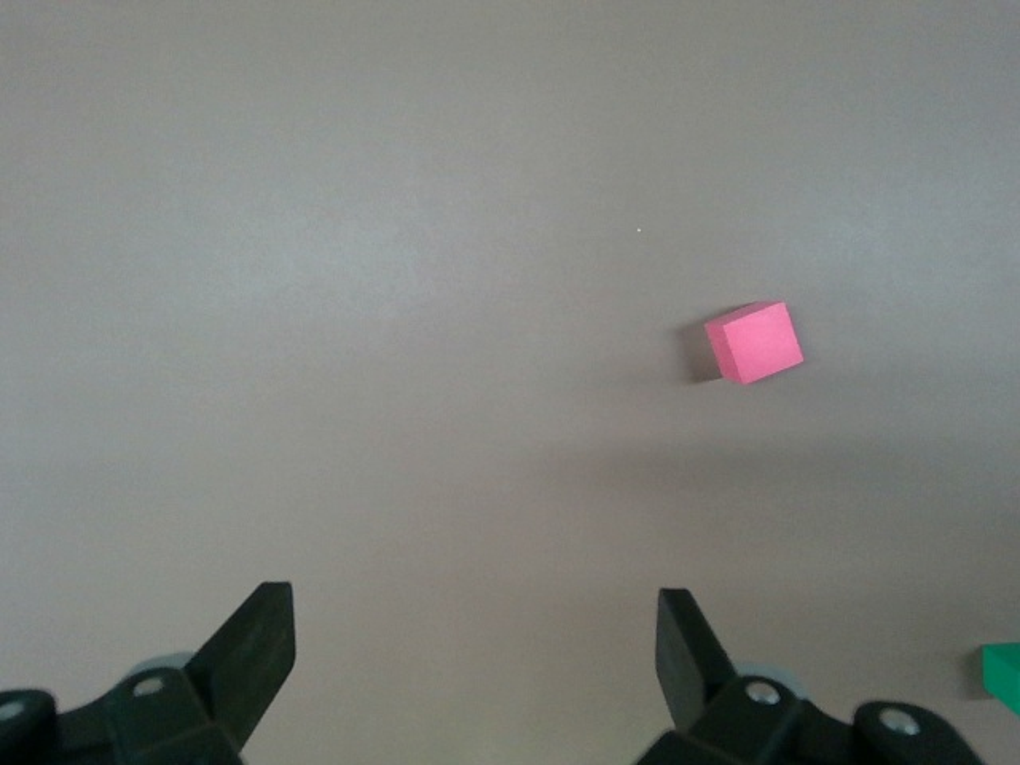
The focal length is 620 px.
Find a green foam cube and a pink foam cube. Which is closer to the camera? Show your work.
Green foam cube: at (993, 662), depth: about 64.2 cm
Pink foam cube: at (753, 338), depth: about 56.1 cm
Comparison: 56.1 < 64.2
Closer: pink foam cube
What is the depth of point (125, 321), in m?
0.64
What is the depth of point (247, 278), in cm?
62.7
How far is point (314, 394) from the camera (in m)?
0.64
